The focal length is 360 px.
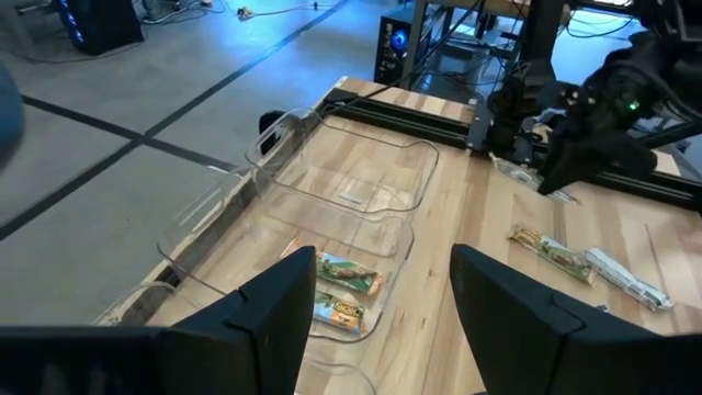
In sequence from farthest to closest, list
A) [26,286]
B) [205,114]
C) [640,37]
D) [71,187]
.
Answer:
[205,114], [71,187], [26,286], [640,37]

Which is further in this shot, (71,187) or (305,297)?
(71,187)

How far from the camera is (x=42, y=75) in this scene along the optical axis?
2.650 m

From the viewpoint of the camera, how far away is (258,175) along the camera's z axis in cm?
59.8

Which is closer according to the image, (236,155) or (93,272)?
(93,272)

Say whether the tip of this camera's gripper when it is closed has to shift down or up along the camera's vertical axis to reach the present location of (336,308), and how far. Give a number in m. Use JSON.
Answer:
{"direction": "down", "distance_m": 0.110}

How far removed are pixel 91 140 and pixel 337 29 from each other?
2.744 metres

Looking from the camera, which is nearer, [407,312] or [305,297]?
[305,297]

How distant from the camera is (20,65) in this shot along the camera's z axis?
2.743 metres

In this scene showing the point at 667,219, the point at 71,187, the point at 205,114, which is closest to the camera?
the point at 667,219

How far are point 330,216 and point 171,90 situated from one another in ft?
8.520

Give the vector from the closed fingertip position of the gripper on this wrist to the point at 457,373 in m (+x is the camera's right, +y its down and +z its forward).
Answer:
(0.109, 0.177, 0.292)

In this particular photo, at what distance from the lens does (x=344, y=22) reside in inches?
160.34

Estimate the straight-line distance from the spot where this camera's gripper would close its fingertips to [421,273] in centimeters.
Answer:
40.8

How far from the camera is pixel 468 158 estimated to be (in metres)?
0.712

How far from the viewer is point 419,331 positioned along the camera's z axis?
436 mm

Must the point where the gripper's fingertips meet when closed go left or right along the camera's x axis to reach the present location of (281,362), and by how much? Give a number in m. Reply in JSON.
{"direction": "left", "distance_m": 0.025}

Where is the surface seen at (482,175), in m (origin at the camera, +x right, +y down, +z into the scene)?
(0.245, -0.050, 0.675)

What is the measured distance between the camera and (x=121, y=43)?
3.163m

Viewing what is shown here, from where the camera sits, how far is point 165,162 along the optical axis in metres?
2.000

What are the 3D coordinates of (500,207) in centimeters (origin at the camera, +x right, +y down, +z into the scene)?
(25.4, 1.1, 61.1)

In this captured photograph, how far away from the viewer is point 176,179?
74.95 inches

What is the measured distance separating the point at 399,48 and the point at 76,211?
2.449 m

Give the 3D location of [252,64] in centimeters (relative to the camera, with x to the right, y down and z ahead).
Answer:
(-87.6, -119.2, 307.8)

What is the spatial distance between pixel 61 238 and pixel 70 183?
15.65 inches

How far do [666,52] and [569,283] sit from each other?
0.307m

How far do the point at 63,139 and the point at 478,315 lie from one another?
8.809 feet
